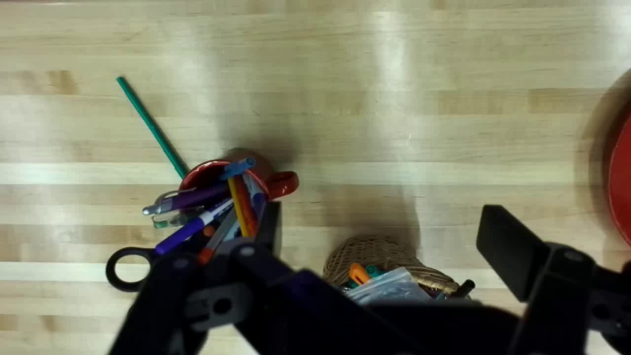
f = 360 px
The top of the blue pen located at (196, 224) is thirteen centimetres above the tabletop.
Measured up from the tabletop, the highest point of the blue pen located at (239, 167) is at nine centimetres.
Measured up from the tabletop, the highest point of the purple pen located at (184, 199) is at twelve centimetres.
